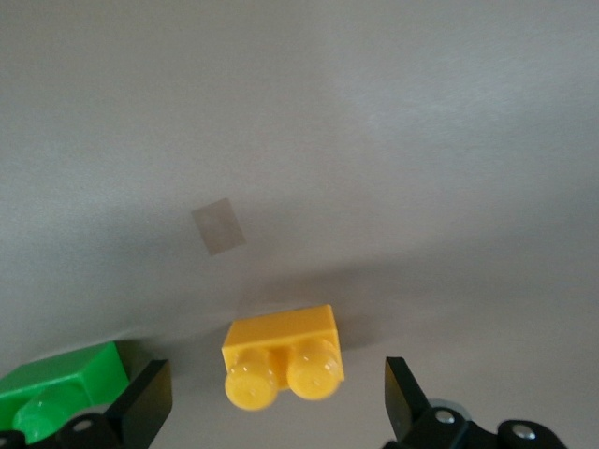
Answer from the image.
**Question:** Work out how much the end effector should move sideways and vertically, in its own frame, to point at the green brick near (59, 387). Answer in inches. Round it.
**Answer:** It's 5 inches to the left and 1 inch down.

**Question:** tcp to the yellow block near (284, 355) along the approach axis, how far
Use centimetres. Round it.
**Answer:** 3 centimetres.

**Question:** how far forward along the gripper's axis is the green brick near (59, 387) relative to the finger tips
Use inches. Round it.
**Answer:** 1 inch.

